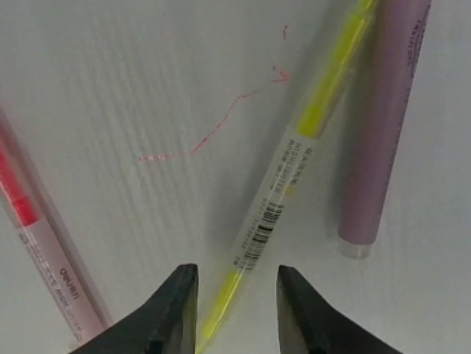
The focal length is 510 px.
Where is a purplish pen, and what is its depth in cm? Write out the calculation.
Position in the image: (391, 92)
Opposite edges: (372, 67), (414, 77)
Apparent size = sqrt((414 - 372)^2 + (77 - 67)^2) = 43 px
True size: about 1.1 cm
Depth = focal length * true size / apparent size = 510 * 1.1 / 43 = 13.0 cm
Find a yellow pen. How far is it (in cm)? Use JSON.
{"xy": [310, 125], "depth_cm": 13.9}
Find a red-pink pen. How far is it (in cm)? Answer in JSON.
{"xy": [31, 229], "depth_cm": 16.2}
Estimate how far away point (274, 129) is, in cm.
14.5
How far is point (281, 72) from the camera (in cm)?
13.7
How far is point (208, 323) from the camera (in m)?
0.18
